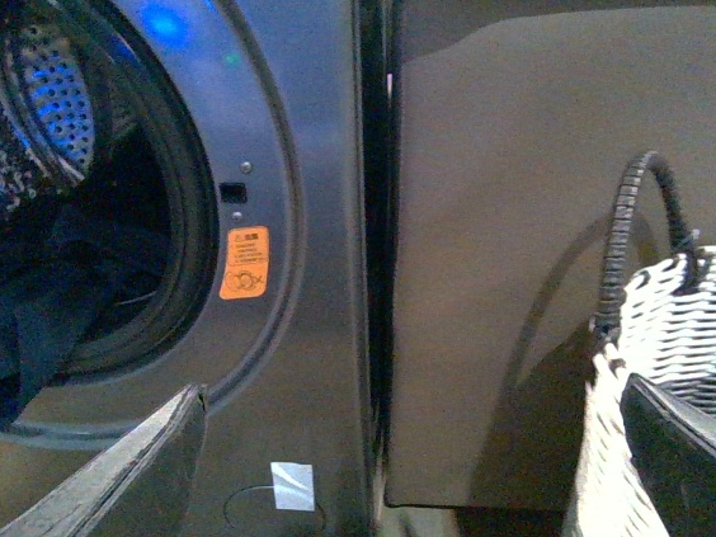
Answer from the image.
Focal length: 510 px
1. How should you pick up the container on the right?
grip it by its looped handle
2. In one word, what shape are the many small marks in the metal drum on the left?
dots
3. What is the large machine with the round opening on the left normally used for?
washing clothes
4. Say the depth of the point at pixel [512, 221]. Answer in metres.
Looks like 0.343 metres.
